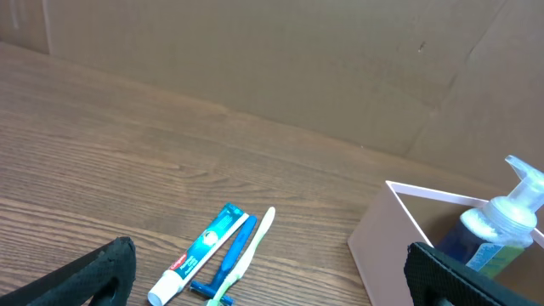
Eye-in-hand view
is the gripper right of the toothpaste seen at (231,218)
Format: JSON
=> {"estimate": true}
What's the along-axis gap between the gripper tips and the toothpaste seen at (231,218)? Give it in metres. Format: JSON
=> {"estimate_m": 0.181}
